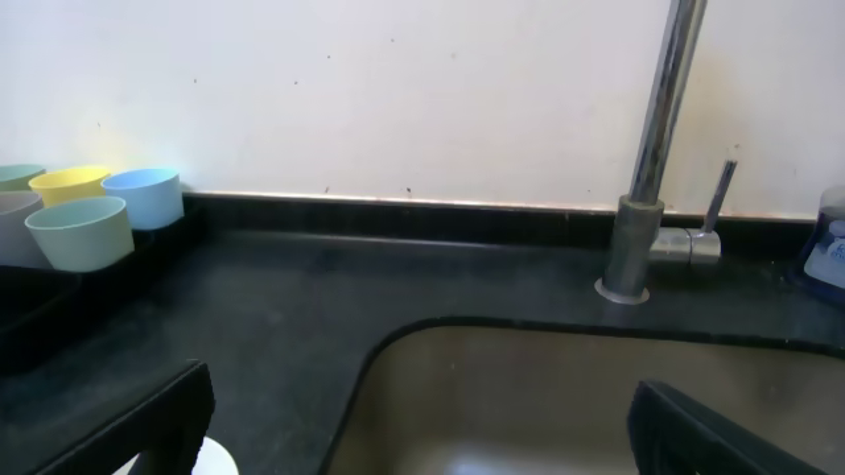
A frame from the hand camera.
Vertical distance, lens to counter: 24 cm
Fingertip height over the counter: 17 cm
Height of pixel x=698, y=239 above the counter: 6 cm
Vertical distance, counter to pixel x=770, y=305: 0 cm
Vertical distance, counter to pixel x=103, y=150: 10 cm
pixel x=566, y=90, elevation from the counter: 17 cm
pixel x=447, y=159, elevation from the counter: 10 cm
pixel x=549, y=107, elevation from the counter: 15 cm
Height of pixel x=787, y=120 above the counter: 14 cm
